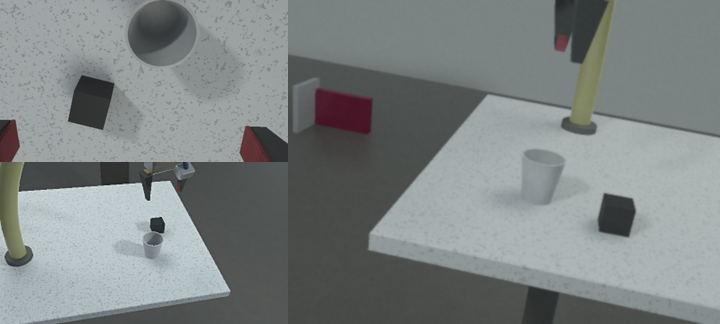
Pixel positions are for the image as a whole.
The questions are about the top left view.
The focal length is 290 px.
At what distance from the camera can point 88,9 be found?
355 mm

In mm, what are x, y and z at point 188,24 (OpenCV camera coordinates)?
(48, -61, 312)

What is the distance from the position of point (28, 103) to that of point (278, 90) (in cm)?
35.4

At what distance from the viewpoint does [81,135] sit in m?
0.44

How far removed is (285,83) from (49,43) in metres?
0.32

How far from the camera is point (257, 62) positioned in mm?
385

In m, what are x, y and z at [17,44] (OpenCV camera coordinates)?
(-0.170, -0.049, 0.374)

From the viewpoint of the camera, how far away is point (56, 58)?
1.257 ft

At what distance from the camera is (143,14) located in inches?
13.94

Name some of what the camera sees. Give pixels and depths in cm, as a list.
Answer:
- cube [91, 102]: 35.8 cm

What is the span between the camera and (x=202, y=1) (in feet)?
1.15

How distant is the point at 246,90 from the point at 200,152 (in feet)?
0.39

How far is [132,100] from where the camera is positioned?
0.41 meters

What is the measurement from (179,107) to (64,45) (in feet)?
0.60

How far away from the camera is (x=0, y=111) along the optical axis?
1.375ft
